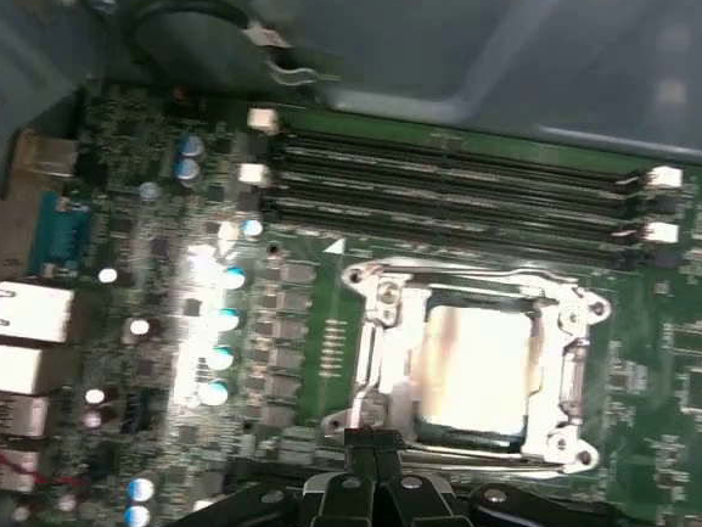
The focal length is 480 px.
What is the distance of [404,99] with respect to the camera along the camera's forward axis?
7.38 inches

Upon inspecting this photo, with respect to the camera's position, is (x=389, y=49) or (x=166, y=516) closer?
(x=389, y=49)

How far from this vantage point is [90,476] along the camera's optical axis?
0.16m

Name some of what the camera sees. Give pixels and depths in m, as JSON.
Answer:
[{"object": "green motherboard", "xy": [685, 369], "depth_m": 0.190}, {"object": "cpu", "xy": [475, 364], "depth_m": 0.178}]

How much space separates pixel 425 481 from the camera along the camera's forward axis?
11.0cm

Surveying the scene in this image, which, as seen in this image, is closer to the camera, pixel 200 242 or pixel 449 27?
pixel 449 27

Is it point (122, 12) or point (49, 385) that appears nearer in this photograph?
point (122, 12)

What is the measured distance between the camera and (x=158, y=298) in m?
0.18

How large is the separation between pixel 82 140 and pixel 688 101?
0.698 ft

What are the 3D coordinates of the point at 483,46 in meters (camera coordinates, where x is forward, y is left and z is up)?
(0.143, -0.039, 0.065)

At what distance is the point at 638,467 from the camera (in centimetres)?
18.5

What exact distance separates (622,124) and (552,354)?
8.9 centimetres

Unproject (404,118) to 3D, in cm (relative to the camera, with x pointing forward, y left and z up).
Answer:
(19.5, -2.2, 5.9)

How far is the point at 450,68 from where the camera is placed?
0.523ft

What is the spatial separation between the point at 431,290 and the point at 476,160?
55mm

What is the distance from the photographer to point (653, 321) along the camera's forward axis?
19.1cm

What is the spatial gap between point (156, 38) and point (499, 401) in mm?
170

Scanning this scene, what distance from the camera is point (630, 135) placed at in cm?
18.5
